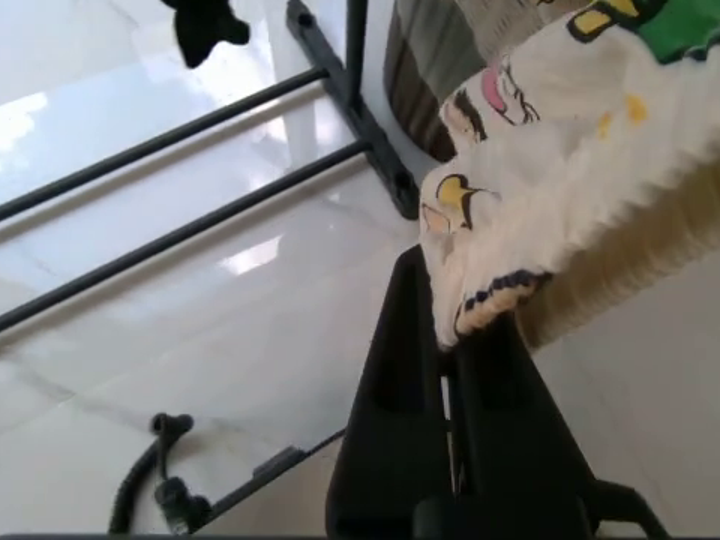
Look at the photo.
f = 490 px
### For this image, determine the depth of point (311,119).
Measured from the camera, point (311,119) is 75.8 cm away.

### does point (116,236) exceed 37 cm in distance from the camera
Yep.

### I want to know how far point (101,96) is from the camera.
Point (101,96) has a depth from the camera of 73.3 cm.

